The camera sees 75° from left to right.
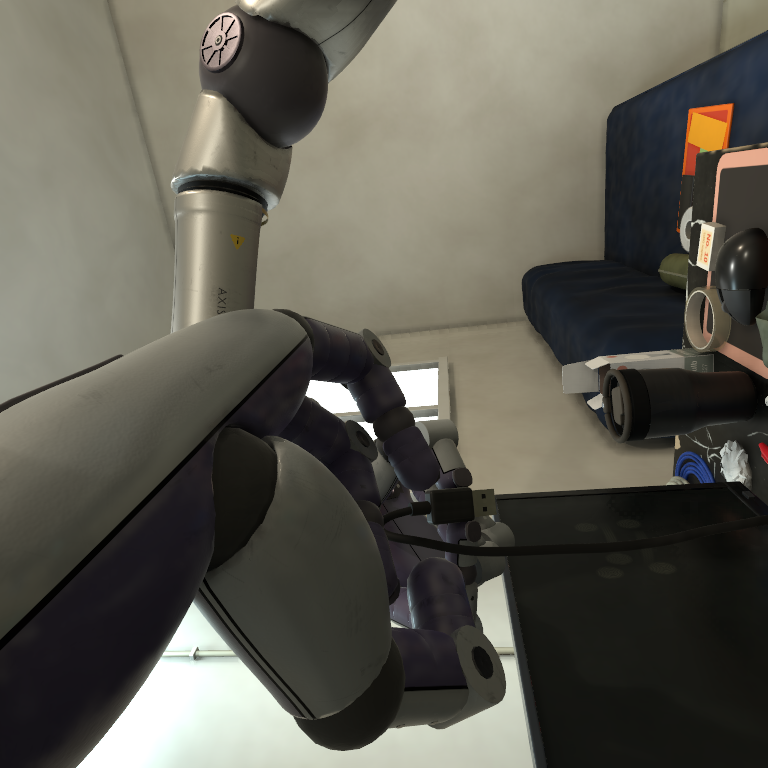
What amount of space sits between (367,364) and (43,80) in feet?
7.42

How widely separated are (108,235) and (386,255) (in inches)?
47.21

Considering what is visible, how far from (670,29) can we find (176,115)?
6.977ft

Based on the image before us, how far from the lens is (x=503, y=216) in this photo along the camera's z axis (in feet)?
7.55

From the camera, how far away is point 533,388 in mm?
1645

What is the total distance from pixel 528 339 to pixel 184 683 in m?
1.80

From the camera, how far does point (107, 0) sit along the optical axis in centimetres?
216.0

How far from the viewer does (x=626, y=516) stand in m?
0.52

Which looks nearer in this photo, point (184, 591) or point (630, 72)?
point (184, 591)

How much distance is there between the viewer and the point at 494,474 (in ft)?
3.89

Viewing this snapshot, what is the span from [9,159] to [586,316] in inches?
73.01

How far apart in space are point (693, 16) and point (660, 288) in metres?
1.28

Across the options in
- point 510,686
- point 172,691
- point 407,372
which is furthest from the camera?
point 407,372

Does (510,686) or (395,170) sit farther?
(395,170)

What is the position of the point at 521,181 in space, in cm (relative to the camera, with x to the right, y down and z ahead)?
(61.8, -91.0, 224.2)

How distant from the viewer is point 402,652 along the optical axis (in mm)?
108

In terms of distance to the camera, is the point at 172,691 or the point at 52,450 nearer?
the point at 52,450

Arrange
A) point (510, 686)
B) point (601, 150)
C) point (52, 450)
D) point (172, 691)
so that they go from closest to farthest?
point (52, 450) < point (510, 686) < point (172, 691) < point (601, 150)

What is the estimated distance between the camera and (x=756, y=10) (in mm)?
1753

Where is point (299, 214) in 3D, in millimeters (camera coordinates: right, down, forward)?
(-405, -813, 2394)

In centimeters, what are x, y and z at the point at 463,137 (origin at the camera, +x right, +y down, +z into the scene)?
(35.1, -108.9, 220.4)

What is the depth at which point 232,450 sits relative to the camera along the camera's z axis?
0.08 metres

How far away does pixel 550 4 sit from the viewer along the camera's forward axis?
2002 mm
